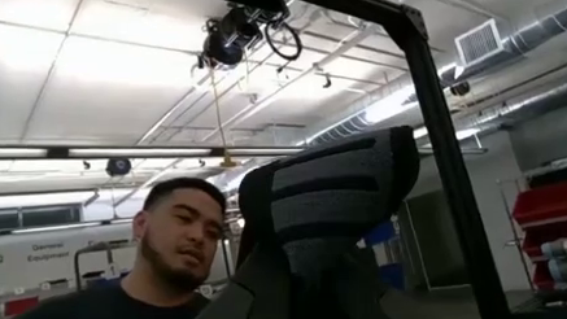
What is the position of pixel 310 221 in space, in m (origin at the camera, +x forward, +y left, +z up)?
(0.091, -0.006, -0.013)

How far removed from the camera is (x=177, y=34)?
324.8cm

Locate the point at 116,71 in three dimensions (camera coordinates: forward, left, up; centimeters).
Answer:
(344.5, 140.5, 73.2)

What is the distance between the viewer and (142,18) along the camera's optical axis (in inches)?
118.26

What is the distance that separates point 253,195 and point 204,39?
11.398 ft

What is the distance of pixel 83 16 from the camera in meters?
2.831

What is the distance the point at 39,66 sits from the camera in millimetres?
3131

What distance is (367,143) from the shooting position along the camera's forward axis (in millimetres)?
91

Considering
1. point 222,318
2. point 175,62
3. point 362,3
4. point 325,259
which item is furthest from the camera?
point 175,62

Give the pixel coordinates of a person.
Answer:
(170, 258)

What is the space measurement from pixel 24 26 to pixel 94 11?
1.588 ft

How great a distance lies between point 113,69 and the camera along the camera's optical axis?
11.162 feet

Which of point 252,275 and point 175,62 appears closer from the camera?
point 252,275

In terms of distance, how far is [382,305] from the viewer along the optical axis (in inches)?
2.64

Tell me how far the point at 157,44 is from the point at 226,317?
350.8 cm

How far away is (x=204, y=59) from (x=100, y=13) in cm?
93.7

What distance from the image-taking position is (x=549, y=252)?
8.377 ft

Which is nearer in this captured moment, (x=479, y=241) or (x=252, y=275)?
(x=252, y=275)
